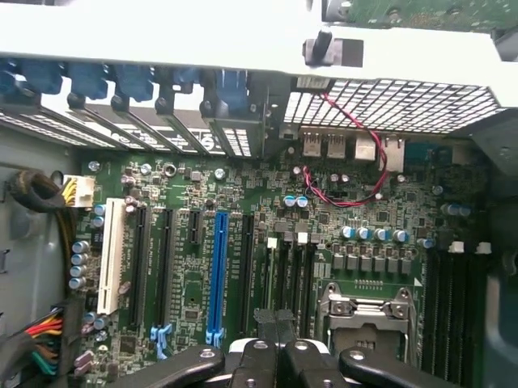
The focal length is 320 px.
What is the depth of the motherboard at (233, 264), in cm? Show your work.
Actual span ≈ 29.1 cm
Opposite edges: (73, 267), (452, 262)
Span in pixels = √((452 − 73)² + (267 − 262)²) = 379 px
Depth = focal length × actual span ÷ span in pixels = 320 × 29.1 ÷ 379 = 24.6 cm
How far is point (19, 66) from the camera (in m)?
0.136
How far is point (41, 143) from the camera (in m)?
0.216
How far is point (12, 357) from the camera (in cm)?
18.6
